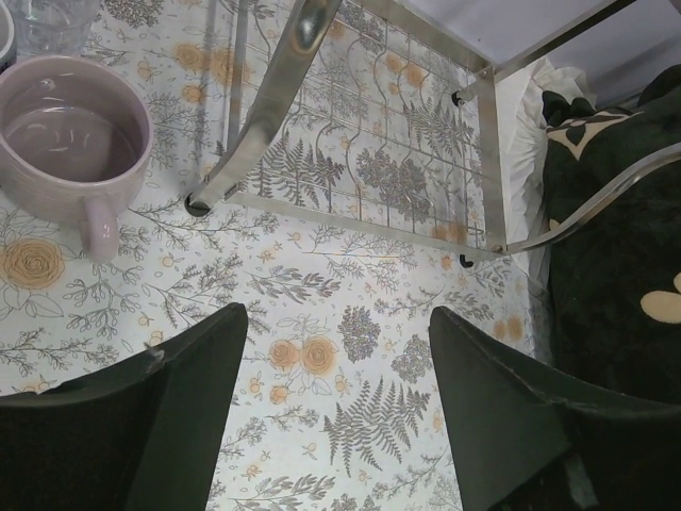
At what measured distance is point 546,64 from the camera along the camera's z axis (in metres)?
0.766

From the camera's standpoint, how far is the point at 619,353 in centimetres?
55.7

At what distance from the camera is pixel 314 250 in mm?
454

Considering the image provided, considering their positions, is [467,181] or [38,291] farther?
[467,181]

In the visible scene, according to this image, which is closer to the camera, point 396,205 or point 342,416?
point 342,416

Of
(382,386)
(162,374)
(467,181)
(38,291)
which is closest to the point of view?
(162,374)

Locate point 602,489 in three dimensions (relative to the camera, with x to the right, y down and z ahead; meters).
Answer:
(0.035, 0.031, 0.055)

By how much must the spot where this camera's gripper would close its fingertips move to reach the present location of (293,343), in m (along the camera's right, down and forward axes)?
(-0.047, 0.064, 0.271)

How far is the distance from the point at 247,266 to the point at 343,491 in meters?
0.251

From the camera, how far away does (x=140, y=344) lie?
0.340 meters

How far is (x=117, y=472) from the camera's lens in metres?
0.067

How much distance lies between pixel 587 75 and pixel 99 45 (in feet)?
2.749

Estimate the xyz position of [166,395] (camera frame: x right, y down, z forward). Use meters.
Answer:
(-0.036, 0.027, 0.084)

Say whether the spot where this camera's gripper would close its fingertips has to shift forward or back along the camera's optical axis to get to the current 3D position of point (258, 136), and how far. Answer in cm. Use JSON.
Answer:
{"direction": "forward", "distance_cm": 11.7}

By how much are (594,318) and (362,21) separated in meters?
0.529

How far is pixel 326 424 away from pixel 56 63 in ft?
1.236

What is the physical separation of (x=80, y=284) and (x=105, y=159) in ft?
0.347

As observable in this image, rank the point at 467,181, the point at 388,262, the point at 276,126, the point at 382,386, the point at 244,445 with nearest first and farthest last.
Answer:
the point at 276,126 < the point at 244,445 < the point at 382,386 < the point at 388,262 < the point at 467,181

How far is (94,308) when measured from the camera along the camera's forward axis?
32.5cm

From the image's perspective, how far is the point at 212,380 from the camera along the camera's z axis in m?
0.112

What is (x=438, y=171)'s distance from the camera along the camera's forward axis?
23.58 inches

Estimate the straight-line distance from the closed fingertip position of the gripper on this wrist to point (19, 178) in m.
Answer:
0.237

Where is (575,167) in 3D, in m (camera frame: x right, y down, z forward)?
(0.365, -0.147, 0.645)

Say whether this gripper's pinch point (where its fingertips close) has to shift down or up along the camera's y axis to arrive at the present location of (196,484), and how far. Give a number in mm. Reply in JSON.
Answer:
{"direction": "down", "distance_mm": 37}

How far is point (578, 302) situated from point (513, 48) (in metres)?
0.467

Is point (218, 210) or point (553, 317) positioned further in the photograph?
point (553, 317)

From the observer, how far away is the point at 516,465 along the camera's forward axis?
74mm
